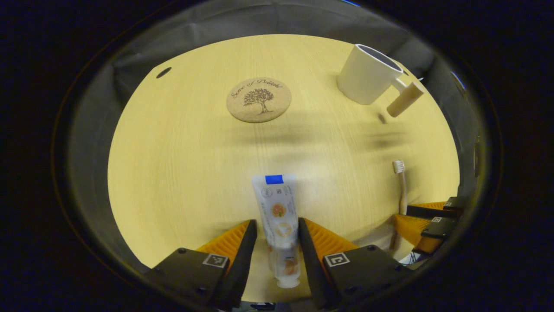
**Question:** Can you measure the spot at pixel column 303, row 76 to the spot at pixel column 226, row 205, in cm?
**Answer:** 26.5

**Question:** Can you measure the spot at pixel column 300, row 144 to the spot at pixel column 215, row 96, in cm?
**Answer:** 16.9

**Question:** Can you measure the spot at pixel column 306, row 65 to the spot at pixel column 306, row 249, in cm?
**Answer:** 33.4

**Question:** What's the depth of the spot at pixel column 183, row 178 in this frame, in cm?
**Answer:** 15.8

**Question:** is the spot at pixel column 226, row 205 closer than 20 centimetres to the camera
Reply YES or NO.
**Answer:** YES

